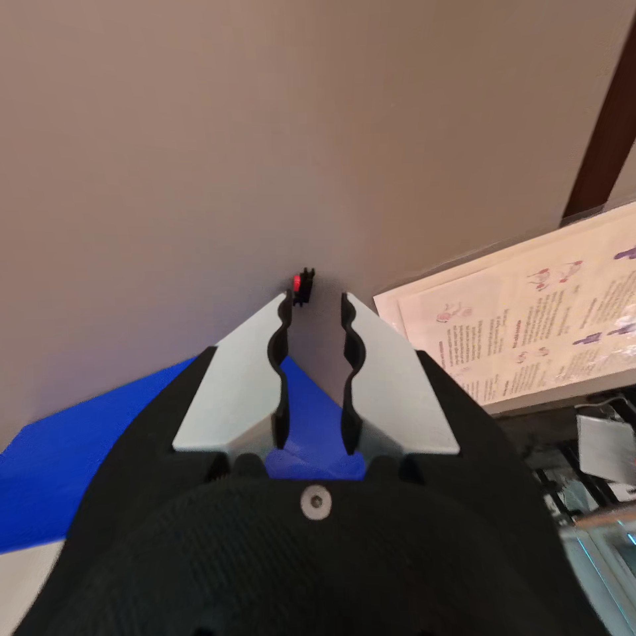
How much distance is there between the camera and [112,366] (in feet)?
0.66

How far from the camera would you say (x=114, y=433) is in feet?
0.57

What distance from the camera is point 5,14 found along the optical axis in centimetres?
7.9

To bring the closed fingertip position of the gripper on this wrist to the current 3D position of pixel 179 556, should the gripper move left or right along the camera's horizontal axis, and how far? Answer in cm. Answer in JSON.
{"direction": "left", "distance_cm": 2.3}

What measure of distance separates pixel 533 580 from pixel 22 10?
0.18 meters

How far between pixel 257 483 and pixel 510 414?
2978 millimetres

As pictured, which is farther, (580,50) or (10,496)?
(10,496)

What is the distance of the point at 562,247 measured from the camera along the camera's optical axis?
15.7 centimetres

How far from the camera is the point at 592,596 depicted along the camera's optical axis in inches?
168.78

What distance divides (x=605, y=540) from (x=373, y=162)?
7206 millimetres

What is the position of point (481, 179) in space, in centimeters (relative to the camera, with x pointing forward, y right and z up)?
(12.7, 7.8, 6.6)

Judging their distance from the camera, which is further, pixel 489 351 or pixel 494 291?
pixel 489 351

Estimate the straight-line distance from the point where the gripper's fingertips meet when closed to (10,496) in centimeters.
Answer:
25.0

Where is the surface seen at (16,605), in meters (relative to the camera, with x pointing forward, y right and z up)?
(1.583, -1.791, -1.707)

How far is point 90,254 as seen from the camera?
136mm

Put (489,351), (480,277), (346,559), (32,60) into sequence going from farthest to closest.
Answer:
(489,351) > (480,277) > (32,60) > (346,559)

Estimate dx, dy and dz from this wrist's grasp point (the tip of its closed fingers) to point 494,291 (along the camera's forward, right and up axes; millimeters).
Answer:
(26, 118, 3)

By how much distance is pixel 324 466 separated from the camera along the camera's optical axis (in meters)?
0.16

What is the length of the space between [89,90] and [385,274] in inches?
5.87

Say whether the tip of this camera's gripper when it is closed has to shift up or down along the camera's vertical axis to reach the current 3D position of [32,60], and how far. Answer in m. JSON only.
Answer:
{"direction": "up", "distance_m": 0.069}

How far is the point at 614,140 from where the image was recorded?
0.392 feet

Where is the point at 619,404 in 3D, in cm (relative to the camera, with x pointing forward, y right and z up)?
(211.4, 239.0, -68.9)

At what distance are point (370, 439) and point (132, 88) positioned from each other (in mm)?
139

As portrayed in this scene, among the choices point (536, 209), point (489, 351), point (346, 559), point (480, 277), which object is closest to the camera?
point (346, 559)

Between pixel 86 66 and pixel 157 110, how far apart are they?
0.84 inches

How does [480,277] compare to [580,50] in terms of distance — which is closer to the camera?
[580,50]

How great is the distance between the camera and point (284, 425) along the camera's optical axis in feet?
0.25
